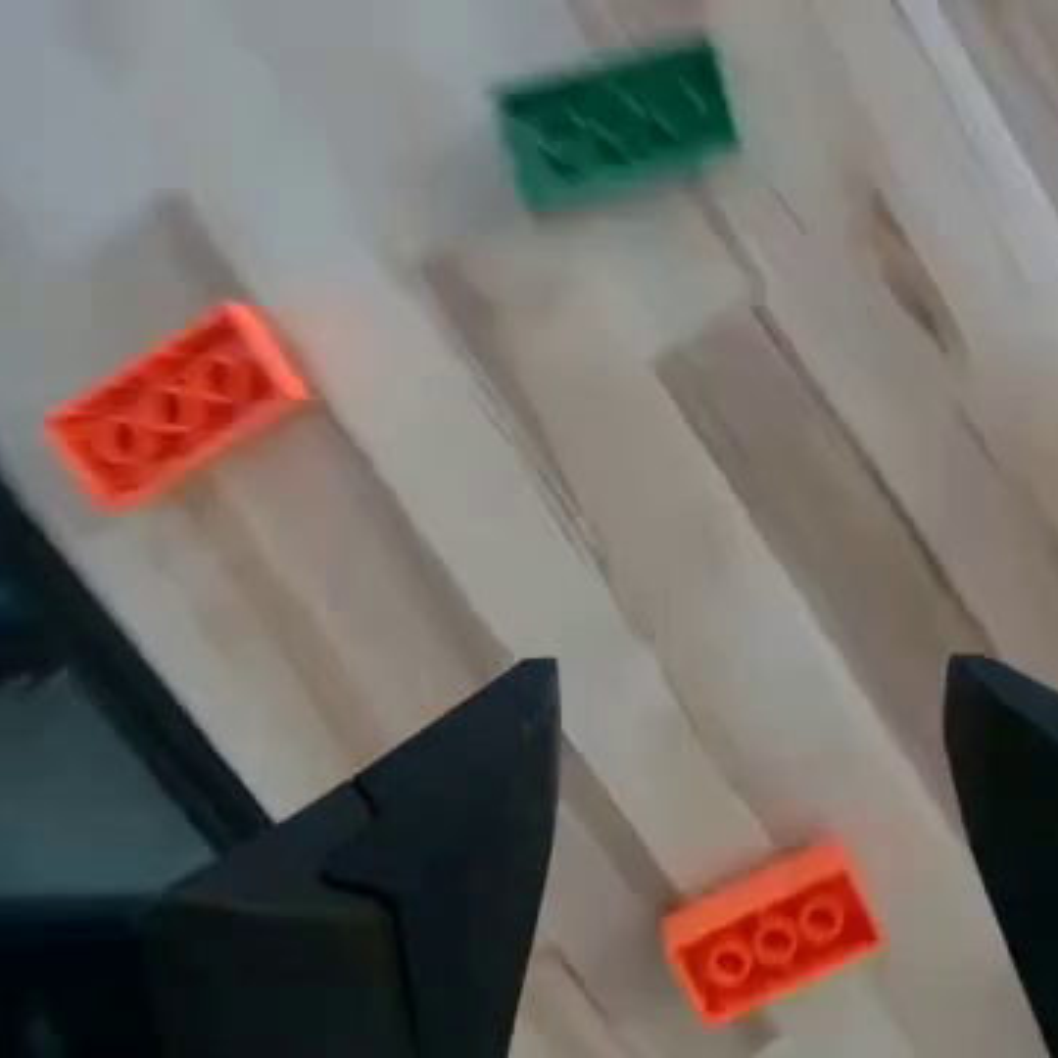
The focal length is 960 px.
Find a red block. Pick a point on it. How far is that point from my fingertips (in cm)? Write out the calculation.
Where the fingertips would meet: at (766, 693), depth ≈ 10.9 cm
Red block: at (771, 933), depth ≈ 30.7 cm
Ahead = object depth - fingertip depth = 30.7 - 10.9 = 19.8 cm
Right of the fingertips ≈ 2.1 cm
Down from the fingertips ≈ 11.1 cm
Total distance = √(ahead² + right² + down²) = √(19.8² + 2.1² + 11.1²) = 22.8 cm
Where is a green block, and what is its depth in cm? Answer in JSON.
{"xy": [618, 127], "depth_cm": 26.4}
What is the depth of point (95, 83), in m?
0.274
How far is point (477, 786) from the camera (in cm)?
7.4
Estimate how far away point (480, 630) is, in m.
0.300
